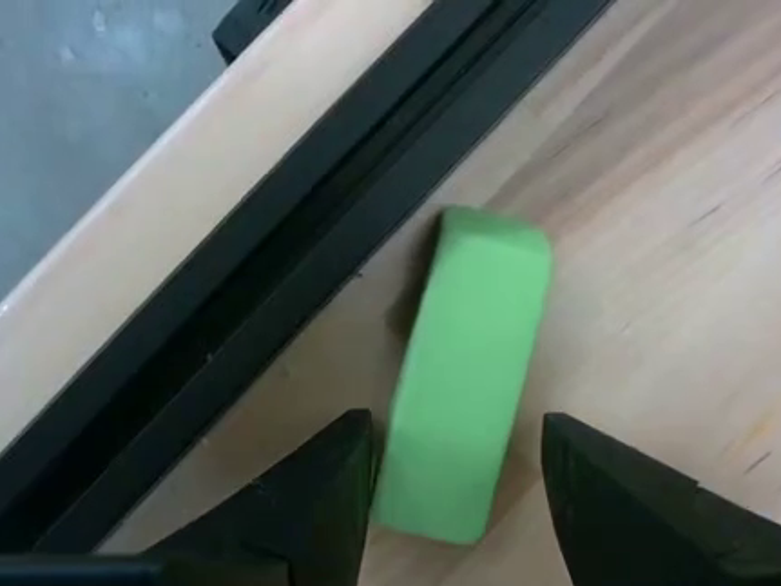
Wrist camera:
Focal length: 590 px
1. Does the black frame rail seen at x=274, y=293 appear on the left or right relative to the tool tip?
left
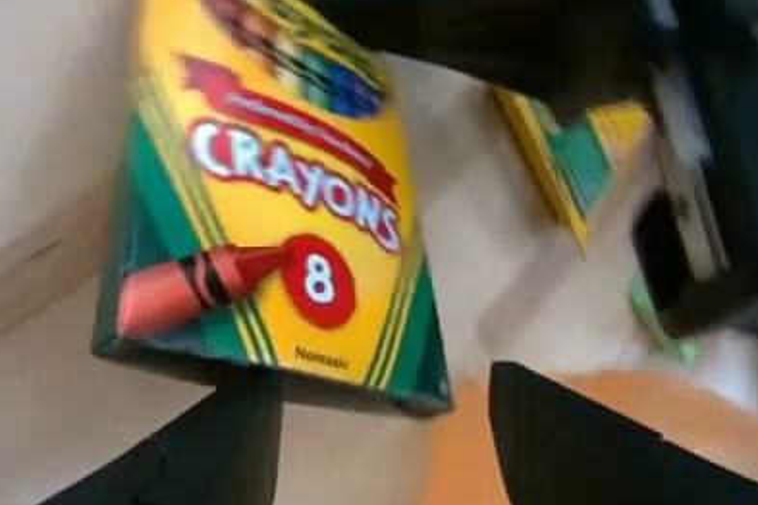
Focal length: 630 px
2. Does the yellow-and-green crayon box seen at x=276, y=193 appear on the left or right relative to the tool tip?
left
